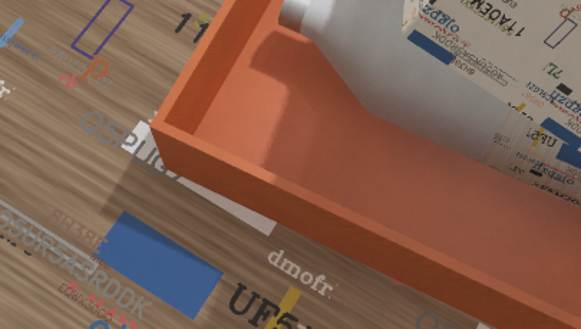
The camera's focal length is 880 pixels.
**Question:** I want the one farther from the camera, pixel (257, 108) or pixel (253, 171). Answer in a sentence.
**Answer:** It's pixel (257, 108).

**Question:** depth of pixel (83, 256)
Answer in a sentence.
**Answer:** Its depth is about 22.5 inches.

**Question:** the depth at pixel (530, 29)? Tell me briefly.
**Answer:** 12.5 inches, roughly.

**Question:** distance from camera to pixel (380, 66)? Answer in a sentence.
**Answer:** Pixel (380, 66) sits about 20.9 inches away.

